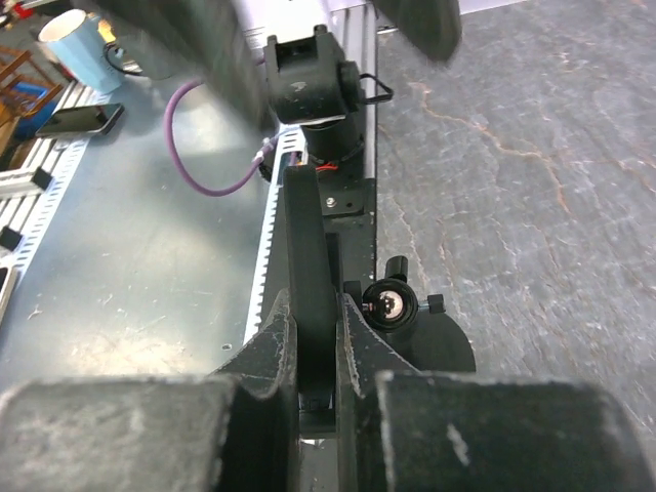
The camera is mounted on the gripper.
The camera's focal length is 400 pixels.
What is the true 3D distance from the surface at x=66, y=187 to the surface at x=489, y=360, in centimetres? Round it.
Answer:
Approximately 62 cm.
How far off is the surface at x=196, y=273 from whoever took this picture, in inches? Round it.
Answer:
Approximately 18 in.
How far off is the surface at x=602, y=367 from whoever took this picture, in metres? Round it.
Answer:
Approximately 0.31 m.
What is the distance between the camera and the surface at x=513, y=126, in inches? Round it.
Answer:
Approximately 17 in.
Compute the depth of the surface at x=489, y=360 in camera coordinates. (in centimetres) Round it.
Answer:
Approximately 33 cm.
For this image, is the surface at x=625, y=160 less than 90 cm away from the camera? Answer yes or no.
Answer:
Yes.
